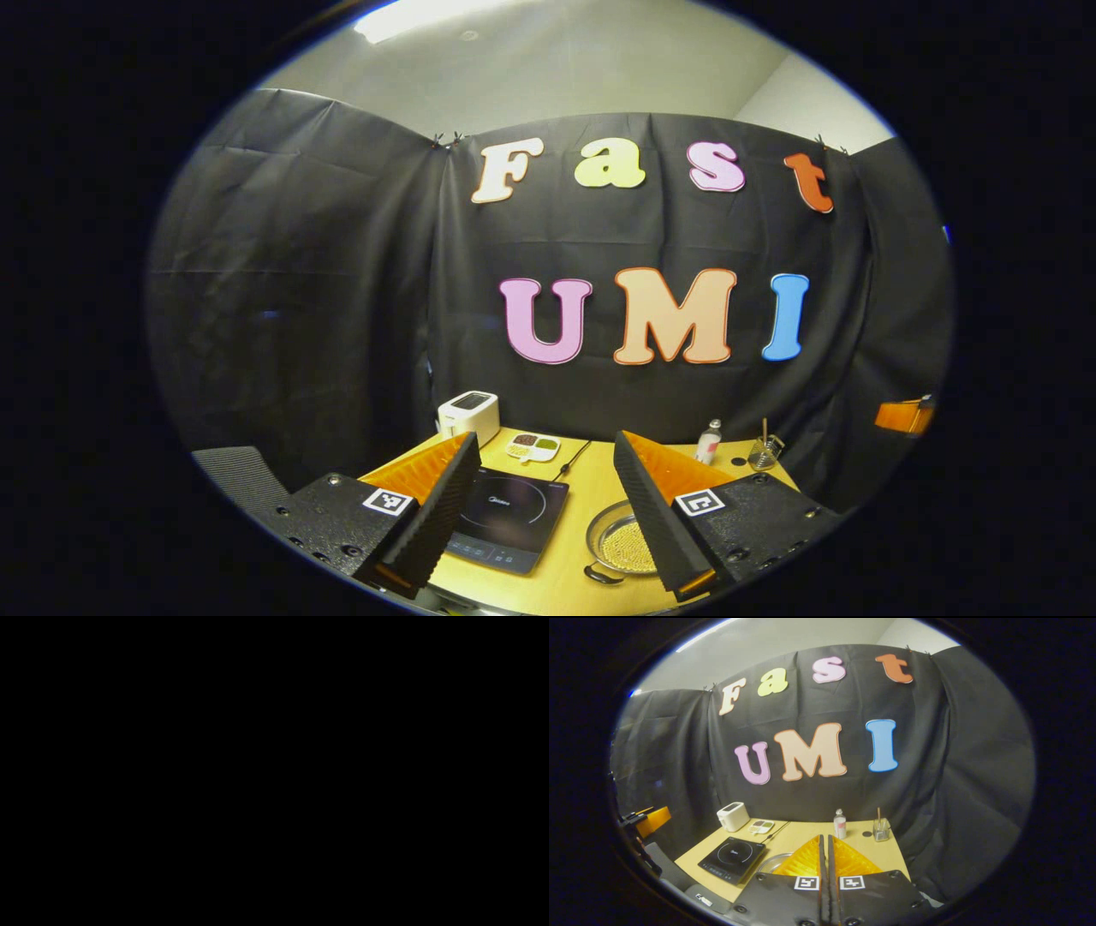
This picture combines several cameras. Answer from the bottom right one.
### Work out how far the spot at (x=788, y=756) is from the cooktop at (x=732, y=859).
68.7 cm

### The cooktop at (x=732, y=859) — depth?
44.4 cm

### How much distance separates the camera from the spot at (x=802, y=680)?
63.4 cm

### Give the depth of the spot at (x=897, y=792) relative to the camera.
71.9 cm

### How far back from the lens is the spot at (x=716, y=769)?
80.4 cm

### What's the camera's distance to the spot at (x=746, y=718)?
71.8 cm

### What's the camera depth reading for the spot at (x=845, y=767)?
74.4 cm

### distance the spot at (x=746, y=718) and the spot at (x=770, y=847)
85.2 cm

